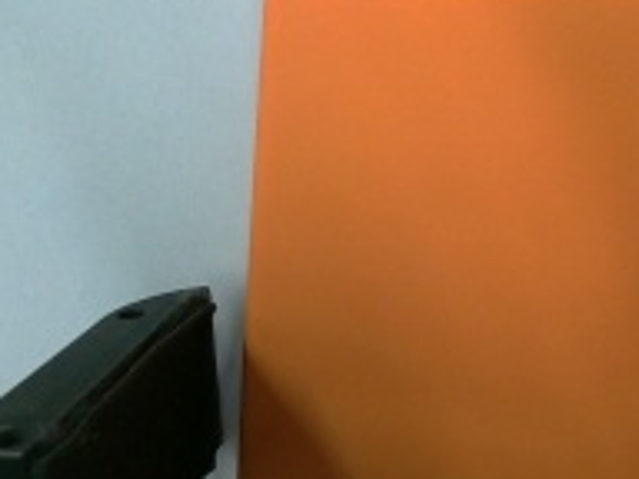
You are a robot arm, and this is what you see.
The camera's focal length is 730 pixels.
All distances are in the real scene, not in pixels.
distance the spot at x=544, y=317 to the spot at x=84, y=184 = 6.8 centimetres.
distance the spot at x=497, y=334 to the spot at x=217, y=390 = 3.5 centimetres.
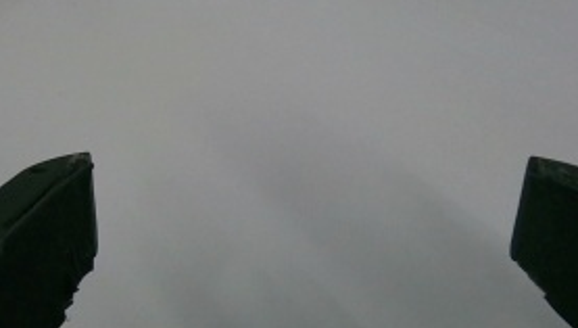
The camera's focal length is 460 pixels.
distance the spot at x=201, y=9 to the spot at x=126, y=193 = 12.2 centimetres.
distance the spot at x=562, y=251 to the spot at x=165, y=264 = 11.6 centimetres.
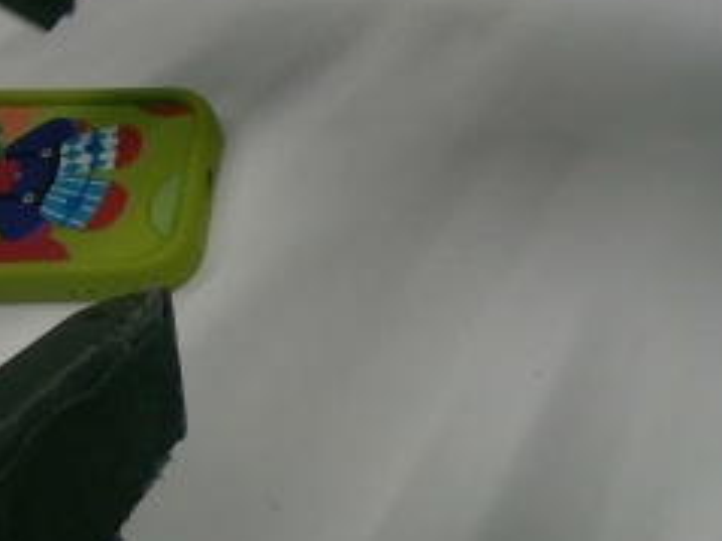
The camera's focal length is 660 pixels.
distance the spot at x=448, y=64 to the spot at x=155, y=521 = 18.5 centimetres.
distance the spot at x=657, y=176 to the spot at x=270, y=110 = 13.6 centimetres.
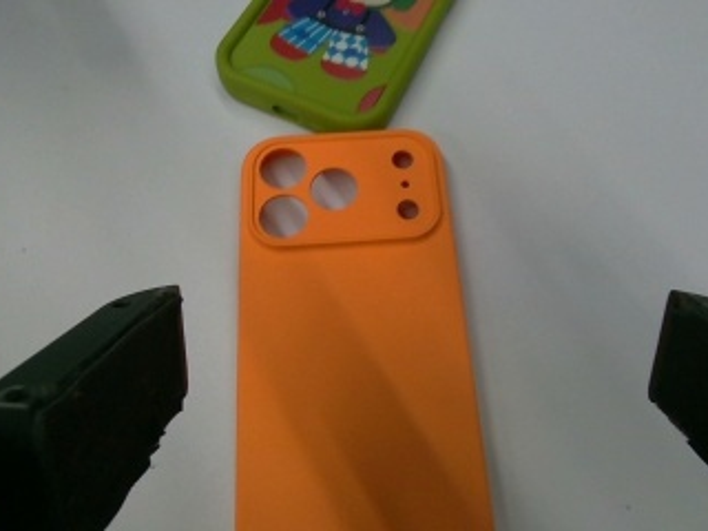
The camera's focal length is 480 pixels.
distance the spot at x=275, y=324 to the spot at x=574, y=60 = 16.9 centimetres.
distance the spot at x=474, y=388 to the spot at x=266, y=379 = 6.6 centimetres.
